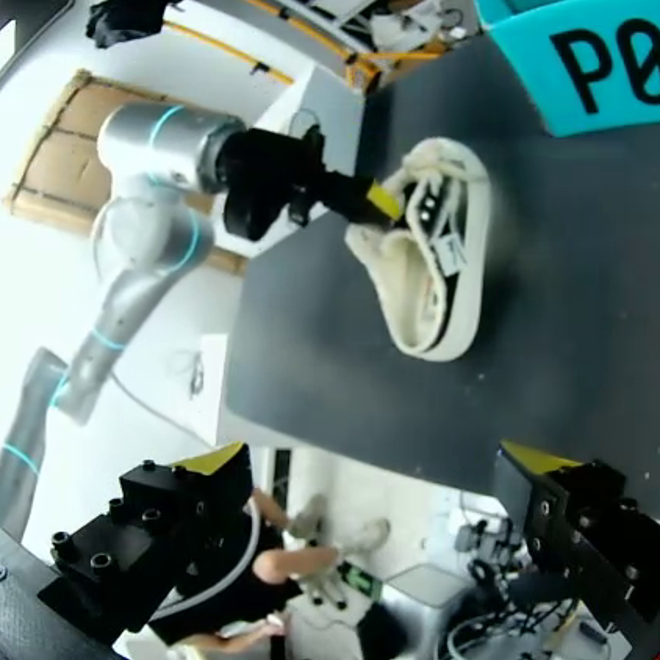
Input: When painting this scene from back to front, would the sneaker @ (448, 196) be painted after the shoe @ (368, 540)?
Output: yes
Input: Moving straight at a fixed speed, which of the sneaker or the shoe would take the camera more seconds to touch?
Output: the shoe
